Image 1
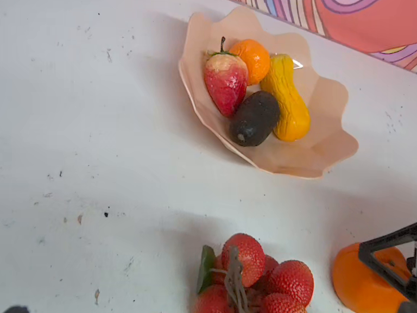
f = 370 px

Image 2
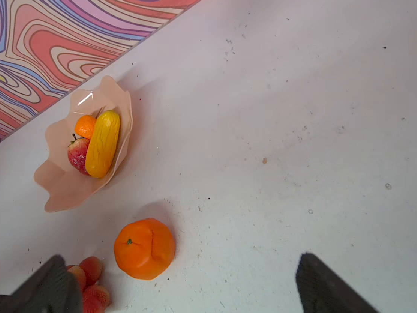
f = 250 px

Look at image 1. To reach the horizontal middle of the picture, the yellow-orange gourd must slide left.
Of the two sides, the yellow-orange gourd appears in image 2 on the left.
